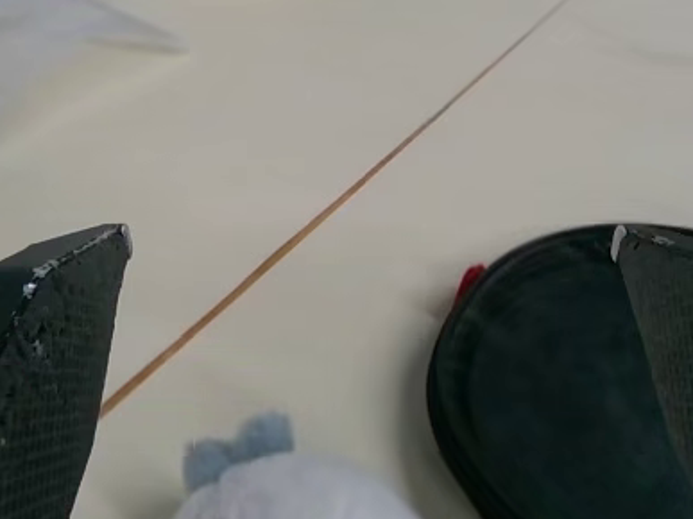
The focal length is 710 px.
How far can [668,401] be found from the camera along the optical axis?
93 mm

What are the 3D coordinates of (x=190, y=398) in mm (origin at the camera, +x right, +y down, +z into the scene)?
(-57, 51, 261)

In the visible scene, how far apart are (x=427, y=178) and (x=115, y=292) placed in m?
0.29

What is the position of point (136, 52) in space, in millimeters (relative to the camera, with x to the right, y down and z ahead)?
(-144, -142, 468)

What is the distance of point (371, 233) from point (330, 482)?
0.17 m

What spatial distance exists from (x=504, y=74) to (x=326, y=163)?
0.514 ft

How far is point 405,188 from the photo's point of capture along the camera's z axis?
1.194 feet

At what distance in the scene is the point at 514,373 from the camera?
0.885ft

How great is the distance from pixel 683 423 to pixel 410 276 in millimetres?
227

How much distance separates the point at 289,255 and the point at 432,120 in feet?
0.48

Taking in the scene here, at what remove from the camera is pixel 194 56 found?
18.43 inches

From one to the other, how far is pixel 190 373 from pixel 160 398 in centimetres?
1.5

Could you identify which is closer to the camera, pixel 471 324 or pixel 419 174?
pixel 471 324

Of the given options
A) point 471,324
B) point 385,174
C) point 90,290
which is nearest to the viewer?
point 90,290

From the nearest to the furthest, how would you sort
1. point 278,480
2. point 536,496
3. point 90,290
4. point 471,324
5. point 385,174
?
point 90,290
point 278,480
point 536,496
point 471,324
point 385,174

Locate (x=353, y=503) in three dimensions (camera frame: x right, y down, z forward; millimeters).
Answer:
(1, 57, 172)

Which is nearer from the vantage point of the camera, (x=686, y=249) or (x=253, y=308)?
(x=686, y=249)

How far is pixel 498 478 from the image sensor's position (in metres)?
0.23

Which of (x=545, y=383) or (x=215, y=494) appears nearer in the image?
(x=215, y=494)

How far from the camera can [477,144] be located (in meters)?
0.40

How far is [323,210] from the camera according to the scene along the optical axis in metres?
0.35

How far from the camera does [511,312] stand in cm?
29.0

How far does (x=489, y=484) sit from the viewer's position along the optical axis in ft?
0.76
